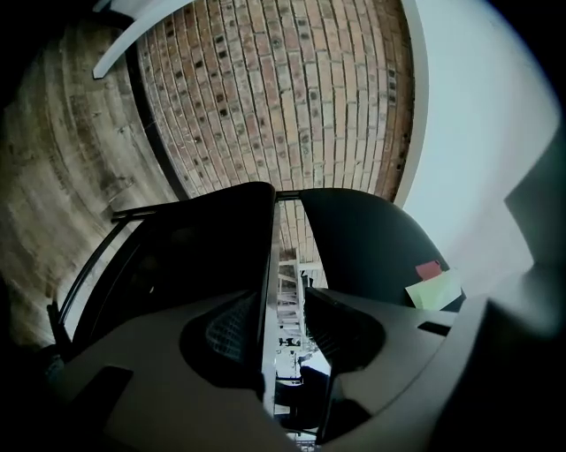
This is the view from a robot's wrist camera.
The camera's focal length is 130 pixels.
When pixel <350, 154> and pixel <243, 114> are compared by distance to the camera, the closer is pixel <243, 114>.
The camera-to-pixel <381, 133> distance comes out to 504 mm.
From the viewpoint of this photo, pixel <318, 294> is 80 mm away.
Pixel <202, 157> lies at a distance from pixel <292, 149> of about 459 mm.
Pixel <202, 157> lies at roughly 595 mm from the camera.
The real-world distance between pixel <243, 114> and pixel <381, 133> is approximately 669 mm.
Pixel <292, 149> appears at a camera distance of 588 mm.
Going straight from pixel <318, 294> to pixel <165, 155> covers 921 mm.
